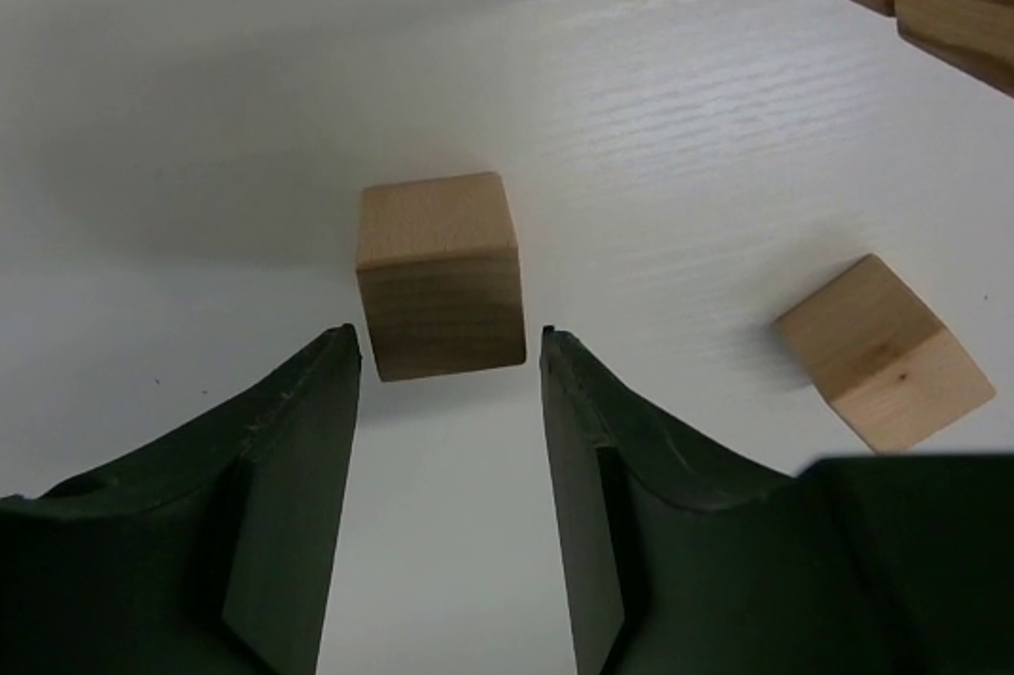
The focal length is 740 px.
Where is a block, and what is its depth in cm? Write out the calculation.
Location: (882, 360)
Edges: (830, 283), (936, 431)
Size in the image = sqrt((936 - 830)^2 + (431 - 283)^2) = 182 px
Physical size ≈ 4.0 cm
Distance from the camera = focal length * physical size / size in the image = 740 * 4.0 / 182 = 16.3 cm
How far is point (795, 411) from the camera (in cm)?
20.6
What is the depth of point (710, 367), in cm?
19.5
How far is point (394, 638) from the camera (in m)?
0.248
